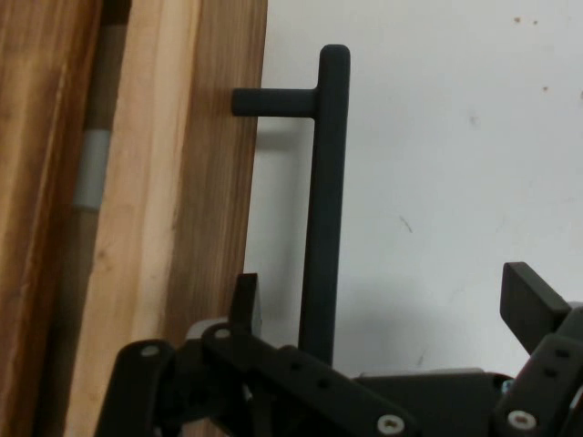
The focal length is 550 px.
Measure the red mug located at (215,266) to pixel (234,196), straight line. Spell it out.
Red mug not found.

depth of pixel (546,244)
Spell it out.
Twenty-eight centimetres.

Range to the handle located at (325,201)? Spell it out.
Twenty-four centimetres.

